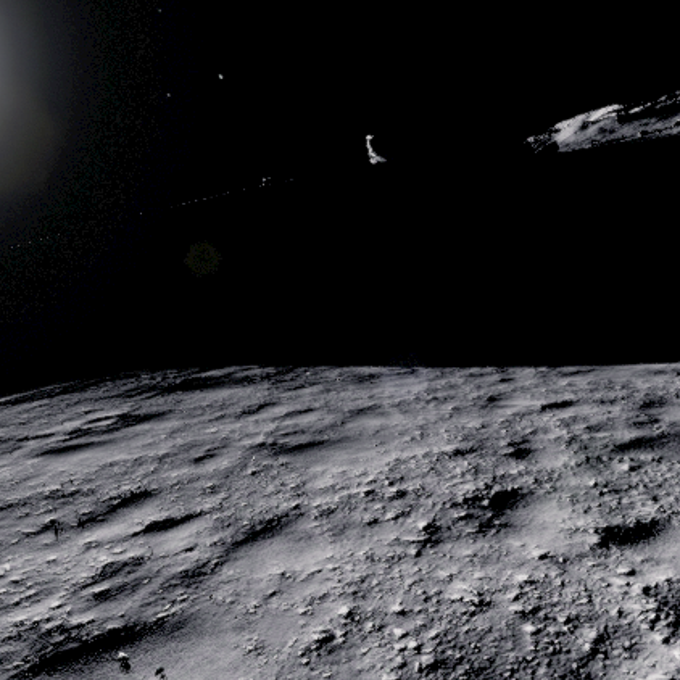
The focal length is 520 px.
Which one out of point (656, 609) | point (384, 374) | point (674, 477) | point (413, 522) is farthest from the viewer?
point (384, 374)

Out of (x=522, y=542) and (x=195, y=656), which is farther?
(x=522, y=542)

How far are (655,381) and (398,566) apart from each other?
711 centimetres

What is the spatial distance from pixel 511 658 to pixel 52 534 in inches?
183

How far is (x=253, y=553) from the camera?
4.51 meters

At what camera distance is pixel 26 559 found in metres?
4.85

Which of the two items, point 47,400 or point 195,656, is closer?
point 195,656

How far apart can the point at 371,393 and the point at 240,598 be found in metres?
6.57

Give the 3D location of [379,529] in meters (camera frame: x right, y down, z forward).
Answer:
(0.32, 1.67, 4.72)

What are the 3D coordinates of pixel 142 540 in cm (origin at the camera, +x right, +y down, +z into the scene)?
(-196, 197, 501)

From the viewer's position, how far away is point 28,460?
8.02 meters

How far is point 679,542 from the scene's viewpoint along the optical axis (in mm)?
4150

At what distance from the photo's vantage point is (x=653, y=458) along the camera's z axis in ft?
19.2

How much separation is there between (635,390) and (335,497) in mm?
5733

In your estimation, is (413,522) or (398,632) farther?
(413,522)

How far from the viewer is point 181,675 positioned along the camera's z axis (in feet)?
10.1

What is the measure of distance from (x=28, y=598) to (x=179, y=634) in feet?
5.33

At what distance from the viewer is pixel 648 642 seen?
3.12 meters

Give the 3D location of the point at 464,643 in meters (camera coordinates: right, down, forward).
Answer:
(0.70, 1.76, 3.19)

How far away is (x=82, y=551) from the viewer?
4896 millimetres

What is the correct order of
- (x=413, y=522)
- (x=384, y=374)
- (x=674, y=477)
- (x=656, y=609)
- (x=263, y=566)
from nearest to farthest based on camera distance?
(x=656, y=609) < (x=263, y=566) < (x=413, y=522) < (x=674, y=477) < (x=384, y=374)

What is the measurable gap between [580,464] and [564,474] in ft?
1.15

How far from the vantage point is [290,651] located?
322cm
